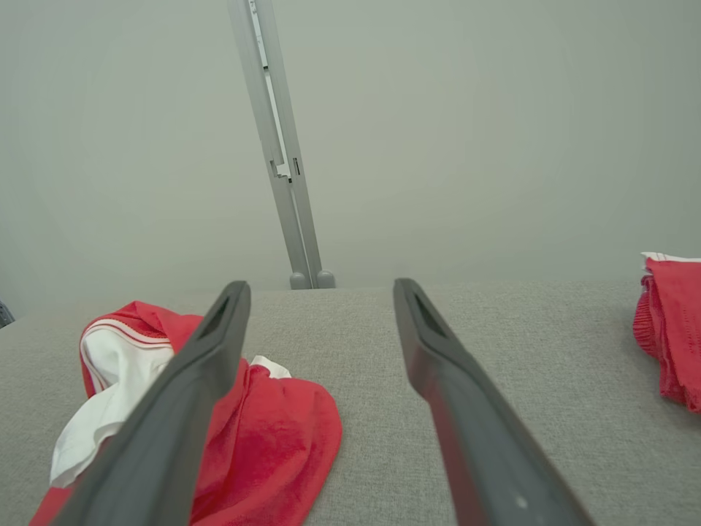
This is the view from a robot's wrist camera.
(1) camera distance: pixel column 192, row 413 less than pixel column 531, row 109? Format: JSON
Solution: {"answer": true}
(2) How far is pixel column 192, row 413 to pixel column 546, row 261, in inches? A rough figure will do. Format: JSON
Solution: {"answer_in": 32}
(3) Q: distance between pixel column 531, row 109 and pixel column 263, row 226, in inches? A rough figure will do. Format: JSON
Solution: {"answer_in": 22}
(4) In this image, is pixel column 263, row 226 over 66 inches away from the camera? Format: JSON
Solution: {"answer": false}
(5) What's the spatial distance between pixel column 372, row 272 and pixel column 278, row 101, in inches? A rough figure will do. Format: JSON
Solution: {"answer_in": 16}
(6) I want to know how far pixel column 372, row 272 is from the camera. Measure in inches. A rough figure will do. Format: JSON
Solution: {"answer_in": 33}
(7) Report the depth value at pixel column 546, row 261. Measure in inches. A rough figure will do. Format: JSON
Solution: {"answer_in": 30}
